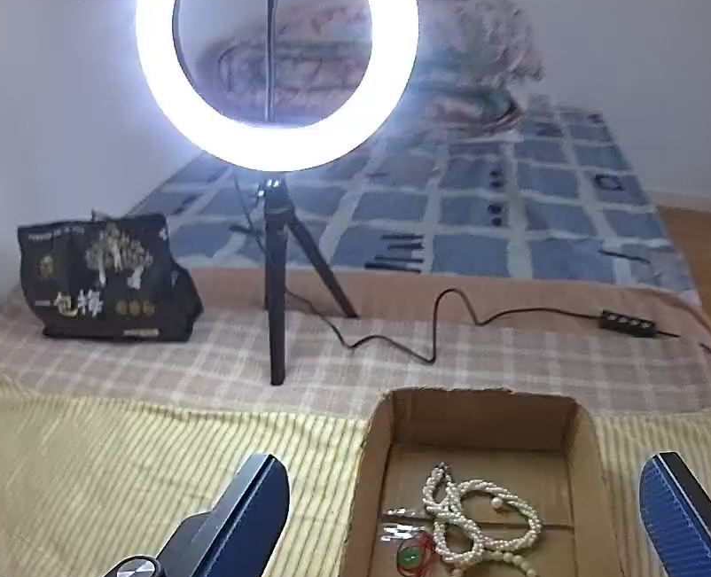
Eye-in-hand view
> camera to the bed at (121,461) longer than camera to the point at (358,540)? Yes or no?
yes
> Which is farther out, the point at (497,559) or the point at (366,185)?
That would be the point at (366,185).
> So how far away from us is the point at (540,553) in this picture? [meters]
Estimated at 0.355 m.
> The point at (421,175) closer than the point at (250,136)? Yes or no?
no
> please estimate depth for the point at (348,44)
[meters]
Looks like 1.118 m.
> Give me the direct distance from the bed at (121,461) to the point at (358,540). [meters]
About 0.259 m apart.
